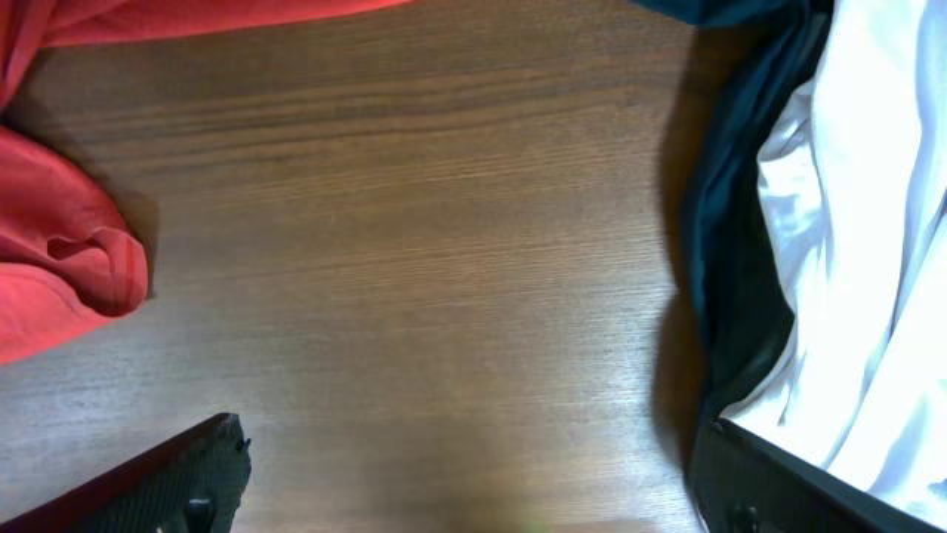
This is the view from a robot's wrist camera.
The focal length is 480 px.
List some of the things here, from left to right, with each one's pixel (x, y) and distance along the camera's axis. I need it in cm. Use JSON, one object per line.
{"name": "red cloth", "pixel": [70, 264], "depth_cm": 29.7}
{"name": "dark teal cloth", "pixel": [745, 319], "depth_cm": 26.0}
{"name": "white satin cloth", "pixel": [853, 184], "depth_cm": 22.1}

